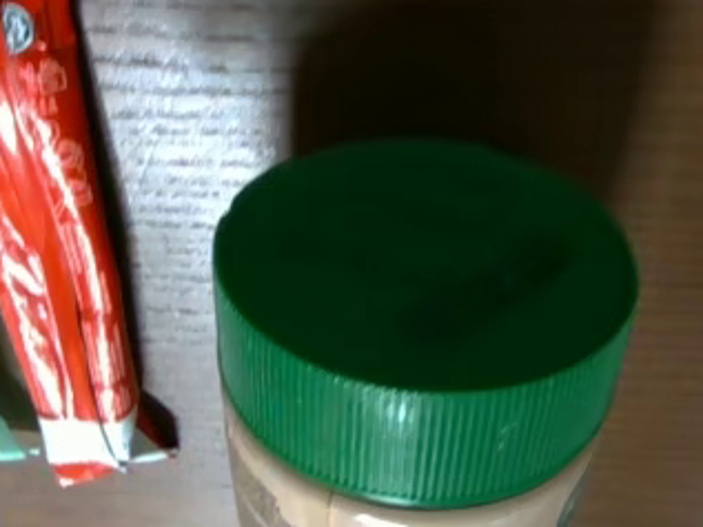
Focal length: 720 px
does the surface at (513,428) exceed 0.16 metres in distance from the camera
True or false? False
does the surface at (562,348) exceed 0.039 metres in distance from the camera
True or false? True
does the surface at (25,459) exceed 0.4 metres in distance from the camera
True or false? False
